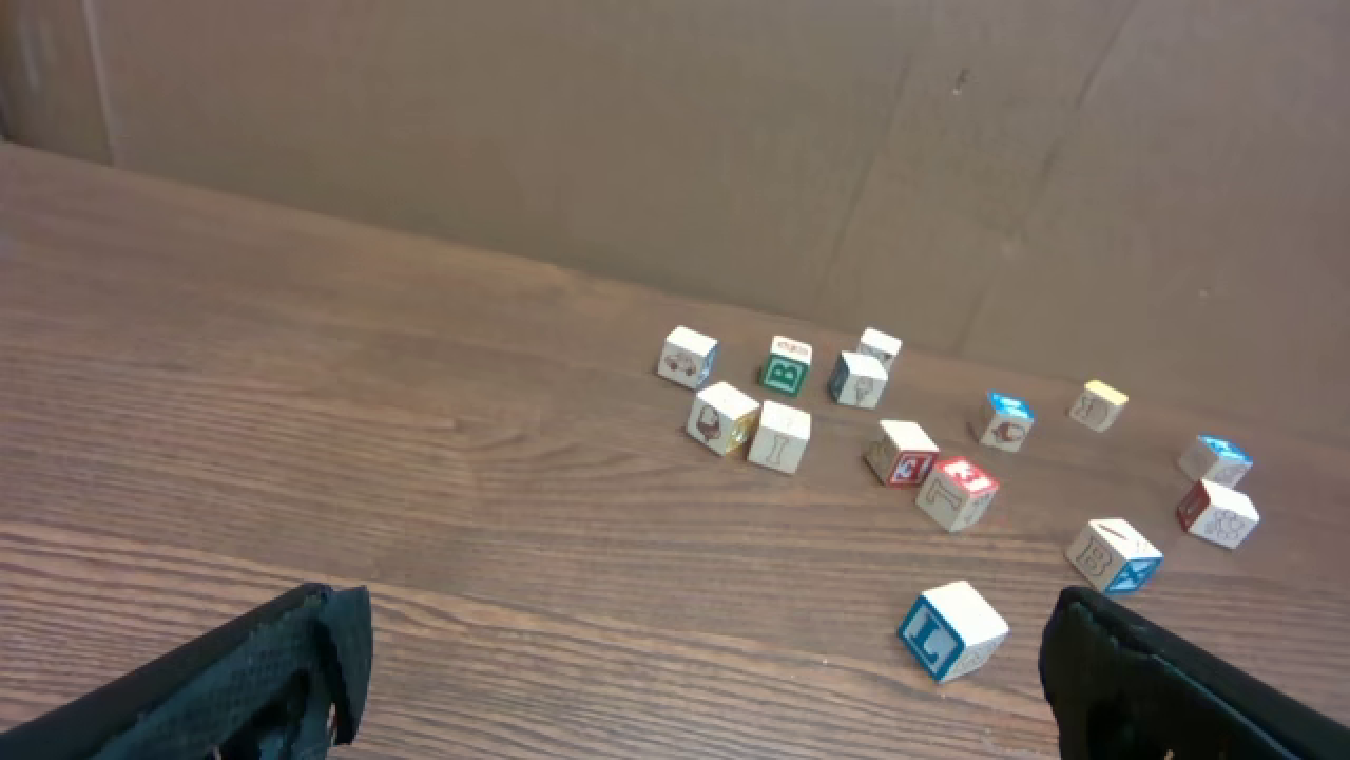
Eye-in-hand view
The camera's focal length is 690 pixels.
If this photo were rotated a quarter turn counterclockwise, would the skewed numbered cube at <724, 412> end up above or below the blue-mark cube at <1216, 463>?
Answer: below
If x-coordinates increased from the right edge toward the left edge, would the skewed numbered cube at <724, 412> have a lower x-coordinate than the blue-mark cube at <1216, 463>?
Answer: no
